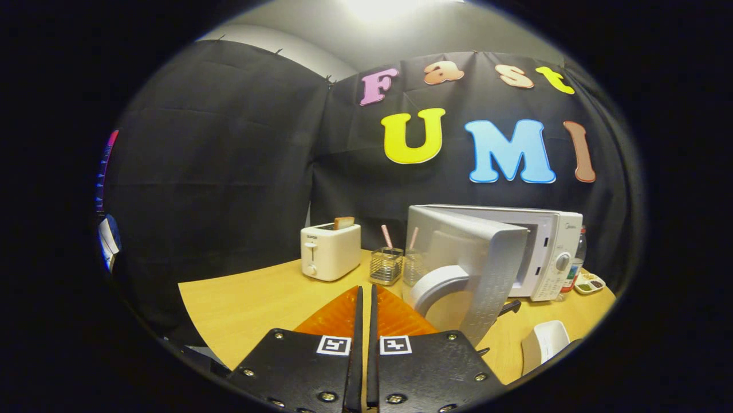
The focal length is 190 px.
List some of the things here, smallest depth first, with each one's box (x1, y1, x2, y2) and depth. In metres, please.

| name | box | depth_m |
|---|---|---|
| white toaster | [301, 223, 361, 281] | 0.492 |
| bread slice | [334, 217, 354, 230] | 0.563 |
| yellow letter u | [381, 108, 446, 164] | 0.773 |
| pink letter f | [360, 68, 399, 106] | 0.838 |

